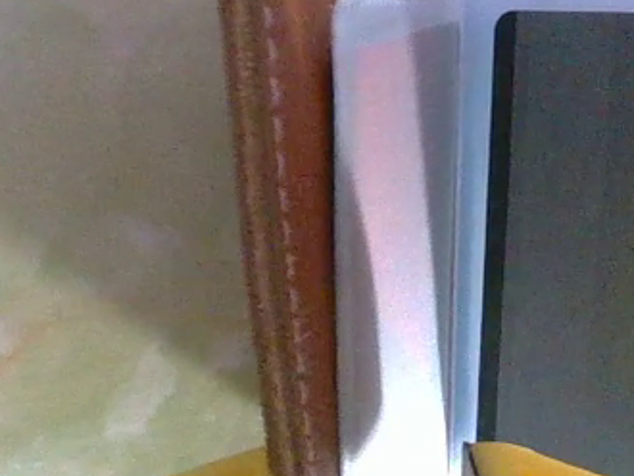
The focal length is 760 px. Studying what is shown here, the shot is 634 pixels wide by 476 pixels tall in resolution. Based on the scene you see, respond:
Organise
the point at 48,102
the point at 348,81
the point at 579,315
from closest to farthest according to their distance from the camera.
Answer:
1. the point at 348,81
2. the point at 48,102
3. the point at 579,315

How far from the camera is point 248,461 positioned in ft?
0.279

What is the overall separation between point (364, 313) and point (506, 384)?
0.054 m

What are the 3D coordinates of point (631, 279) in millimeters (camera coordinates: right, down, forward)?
(49, 6, 114)

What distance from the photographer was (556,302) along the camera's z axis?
0.119m

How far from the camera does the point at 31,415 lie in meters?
0.105

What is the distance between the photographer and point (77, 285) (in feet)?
0.339

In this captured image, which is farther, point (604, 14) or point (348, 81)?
point (604, 14)

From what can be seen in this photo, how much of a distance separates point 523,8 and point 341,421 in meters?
0.067

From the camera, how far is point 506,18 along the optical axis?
0.110 m

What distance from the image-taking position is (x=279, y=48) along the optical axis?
65 millimetres

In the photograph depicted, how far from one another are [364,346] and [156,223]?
40 millimetres

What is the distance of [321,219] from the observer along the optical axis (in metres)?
0.072

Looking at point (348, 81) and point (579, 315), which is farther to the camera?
point (579, 315)

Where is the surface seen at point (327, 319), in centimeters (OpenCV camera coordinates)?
(0.1, 0.8, 7.6)

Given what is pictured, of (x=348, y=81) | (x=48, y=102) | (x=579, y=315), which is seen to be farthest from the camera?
(x=579, y=315)

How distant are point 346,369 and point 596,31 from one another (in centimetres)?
6.3

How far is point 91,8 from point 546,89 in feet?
0.212

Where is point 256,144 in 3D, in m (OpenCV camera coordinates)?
(-0.005, -0.008, 0.068)

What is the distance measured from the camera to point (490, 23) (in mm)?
111

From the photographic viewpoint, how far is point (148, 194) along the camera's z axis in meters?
0.106
